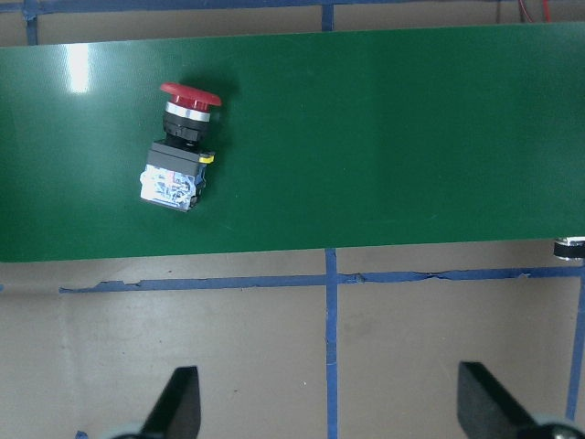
camera range to pixel [314, 204]:
301 millimetres
pixel [267, 351] z distance from camera:
400 millimetres
pixel [265, 265]–pixel [409, 415] distance:
207 millimetres
Euclidean pixel [205, 22]–pixel [49, 359]:
340 millimetres
dist pixel [271, 262] to pixel [314, 204]:
103 millimetres
pixel [409, 415] depth estimate:
414 millimetres
pixel [49, 359] camera range:
400 millimetres
camera-to-pixel [271, 262] distance:
384 millimetres
